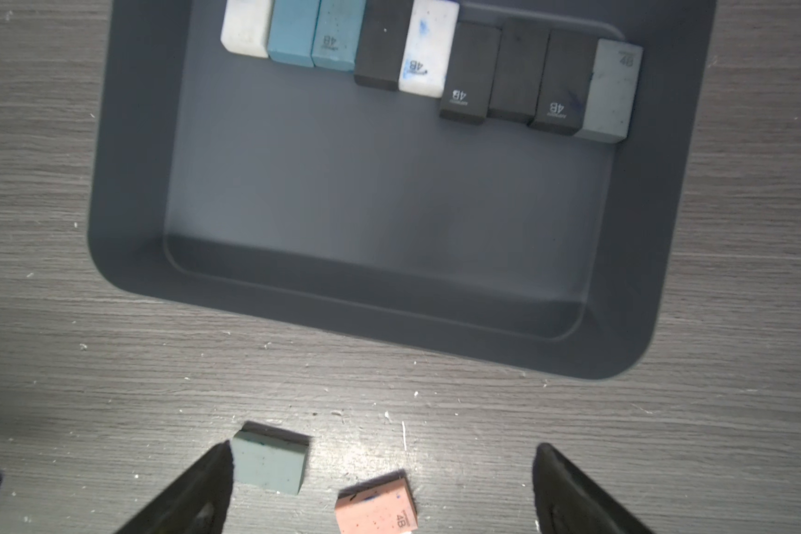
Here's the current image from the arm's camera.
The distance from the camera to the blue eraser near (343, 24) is 16.8 cm.
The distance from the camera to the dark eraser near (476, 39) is 16.7 cm.
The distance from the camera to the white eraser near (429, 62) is 16.7 cm.
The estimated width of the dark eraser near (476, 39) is 2.4 cm.
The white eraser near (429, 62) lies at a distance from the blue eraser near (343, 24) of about 5.1 cm.
